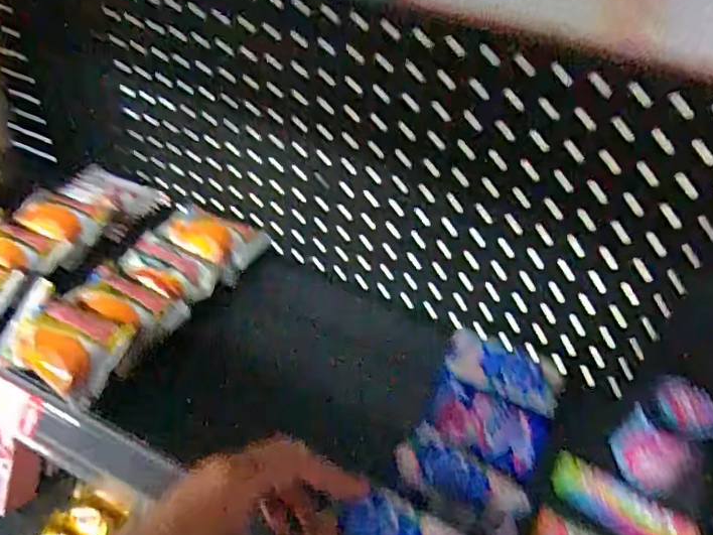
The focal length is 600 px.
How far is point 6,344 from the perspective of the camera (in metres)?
0.484

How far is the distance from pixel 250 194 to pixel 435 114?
0.764 ft

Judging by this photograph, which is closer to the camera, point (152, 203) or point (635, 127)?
point (635, 127)

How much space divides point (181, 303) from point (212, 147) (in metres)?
0.174

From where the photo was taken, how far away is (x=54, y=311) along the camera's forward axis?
0.476 metres

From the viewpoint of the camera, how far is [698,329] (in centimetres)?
47.1

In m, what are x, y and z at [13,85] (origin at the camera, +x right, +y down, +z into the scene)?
(-0.379, -0.201, 0.662)

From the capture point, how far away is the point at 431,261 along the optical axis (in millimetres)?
566

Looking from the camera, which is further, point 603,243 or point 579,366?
point 579,366

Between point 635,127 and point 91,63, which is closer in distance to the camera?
point 635,127

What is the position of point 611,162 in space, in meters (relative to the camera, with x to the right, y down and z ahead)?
(0.179, -0.073, 0.424)

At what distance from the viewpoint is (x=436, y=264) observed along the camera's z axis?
56.5cm

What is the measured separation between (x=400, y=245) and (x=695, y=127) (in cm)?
26.7

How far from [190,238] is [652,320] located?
434 millimetres

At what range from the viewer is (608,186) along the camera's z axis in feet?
1.425

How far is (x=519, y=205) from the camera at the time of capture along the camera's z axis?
48.2cm

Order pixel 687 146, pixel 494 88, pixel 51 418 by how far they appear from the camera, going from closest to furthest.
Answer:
pixel 687 146
pixel 494 88
pixel 51 418

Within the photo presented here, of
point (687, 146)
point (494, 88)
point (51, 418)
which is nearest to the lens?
point (687, 146)

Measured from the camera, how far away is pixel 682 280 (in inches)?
17.77

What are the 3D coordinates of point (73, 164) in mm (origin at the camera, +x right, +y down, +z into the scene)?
(-344, -124, 726)

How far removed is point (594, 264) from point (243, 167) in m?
0.345

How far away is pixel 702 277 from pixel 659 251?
0.128 ft

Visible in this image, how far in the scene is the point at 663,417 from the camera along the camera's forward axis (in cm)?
44.7
